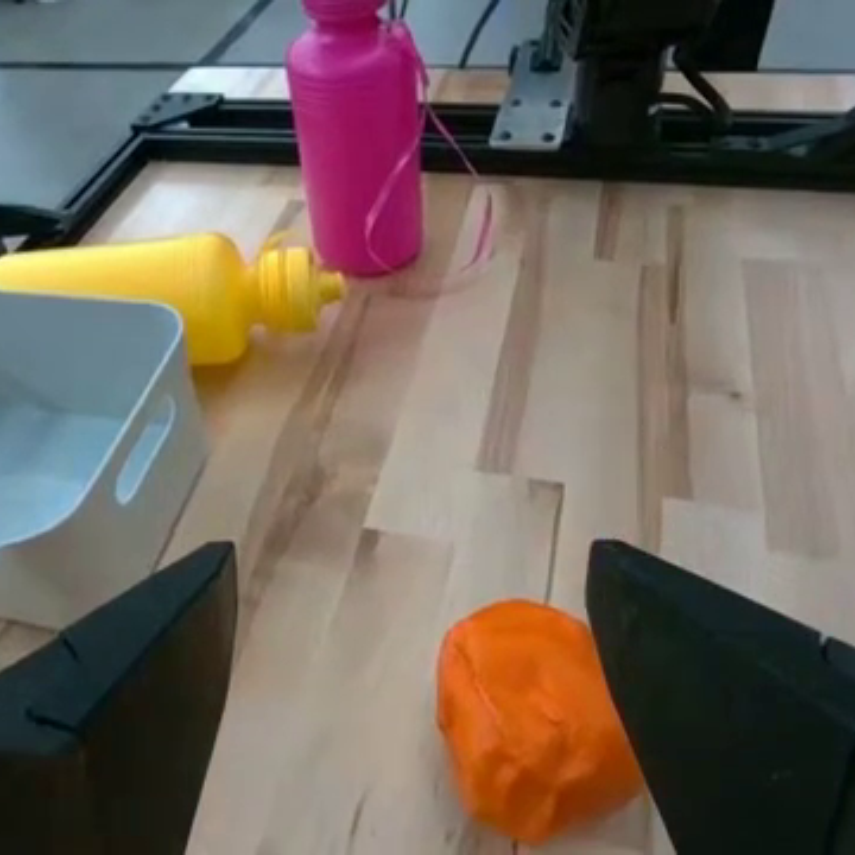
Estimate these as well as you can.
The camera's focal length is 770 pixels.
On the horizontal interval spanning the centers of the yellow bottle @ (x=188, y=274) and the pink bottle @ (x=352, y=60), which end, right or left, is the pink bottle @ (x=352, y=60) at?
right
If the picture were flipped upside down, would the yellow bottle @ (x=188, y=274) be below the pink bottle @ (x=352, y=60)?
no
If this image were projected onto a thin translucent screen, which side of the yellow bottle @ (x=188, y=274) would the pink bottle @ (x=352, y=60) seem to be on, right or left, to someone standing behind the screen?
left
